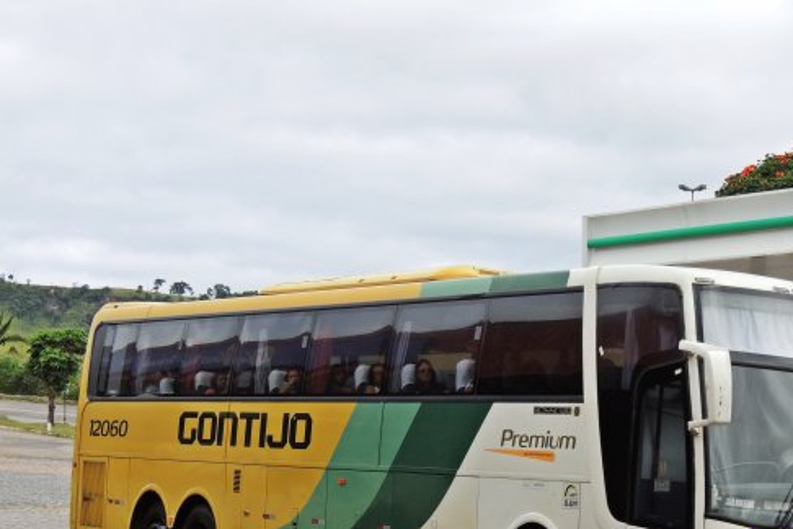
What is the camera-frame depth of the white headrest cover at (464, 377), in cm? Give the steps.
Opposite edges: (466, 357), (463, 394)
Physical size across the line of sight ≈ 36.4 cm
Apparent size = √((466 − 463)² + (394 − 357)²) = 37 px
Focal length ≈ 1730 px
Distance from the camera = focal length × physical size ÷ apparent size = 1730 × 36.4 ÷ 37 = 1701.9 cm
